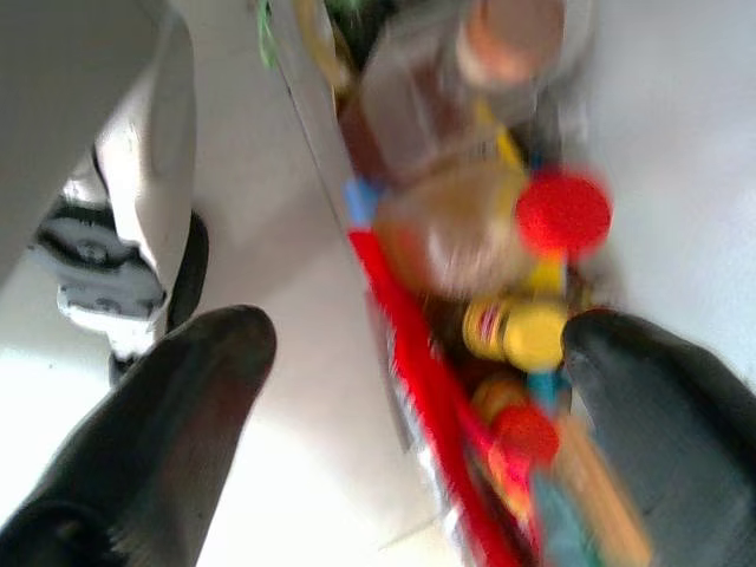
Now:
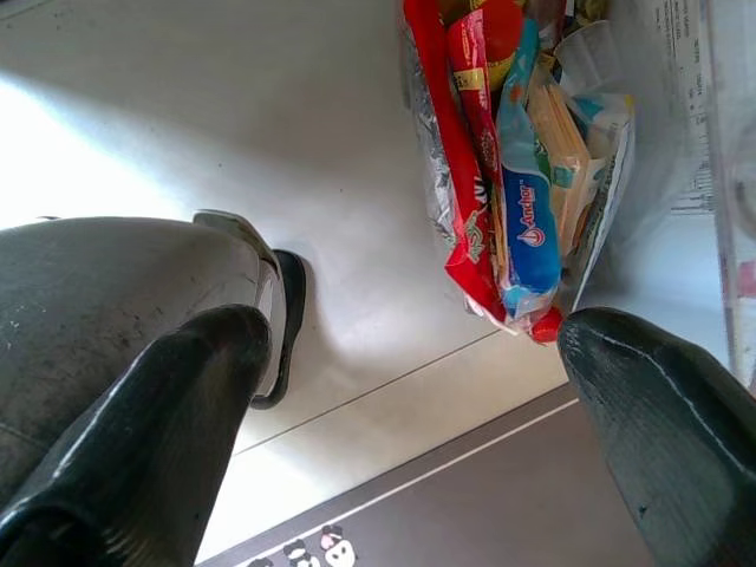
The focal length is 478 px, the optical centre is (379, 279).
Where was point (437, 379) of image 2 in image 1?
out of view
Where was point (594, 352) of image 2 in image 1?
on the gripper
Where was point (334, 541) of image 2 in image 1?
out of view
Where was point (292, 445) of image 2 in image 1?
out of view
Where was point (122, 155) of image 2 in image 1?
out of view
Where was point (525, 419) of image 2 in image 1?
out of view
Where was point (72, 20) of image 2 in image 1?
out of view
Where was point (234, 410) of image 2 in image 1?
on the gripper
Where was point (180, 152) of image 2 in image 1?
out of view
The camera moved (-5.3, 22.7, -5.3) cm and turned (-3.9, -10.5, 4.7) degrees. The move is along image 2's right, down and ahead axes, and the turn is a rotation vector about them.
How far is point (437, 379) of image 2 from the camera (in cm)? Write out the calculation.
In image 1: out of view, so can't triangulate
Depth ≈ 62.7 cm
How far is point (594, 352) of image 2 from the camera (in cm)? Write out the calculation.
In image 1: it moves with the camera, so can't triangulate
Depth ≈ 8.8 cm
